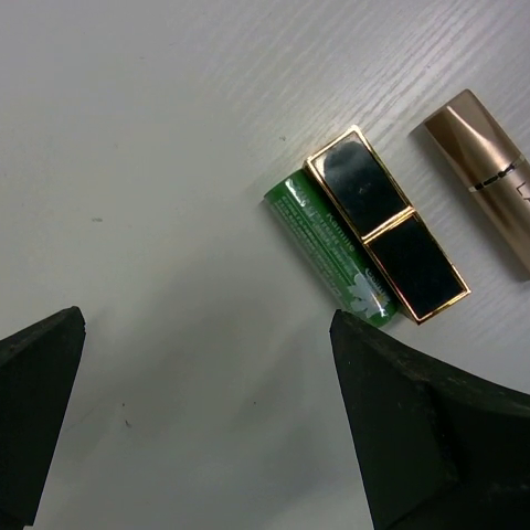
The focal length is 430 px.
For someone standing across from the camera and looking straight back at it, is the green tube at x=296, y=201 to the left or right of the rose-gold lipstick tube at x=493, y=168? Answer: Right
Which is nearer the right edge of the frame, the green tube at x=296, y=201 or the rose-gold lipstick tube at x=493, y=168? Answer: The rose-gold lipstick tube
